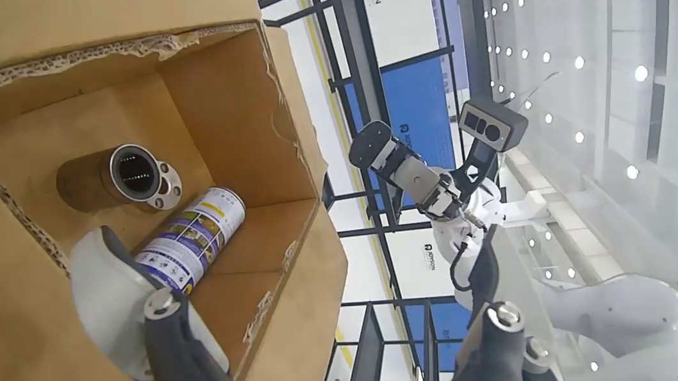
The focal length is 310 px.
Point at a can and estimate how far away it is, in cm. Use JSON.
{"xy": [195, 239], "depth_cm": 32.7}
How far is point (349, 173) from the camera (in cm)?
336.1
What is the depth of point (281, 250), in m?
0.355
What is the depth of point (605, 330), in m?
0.478
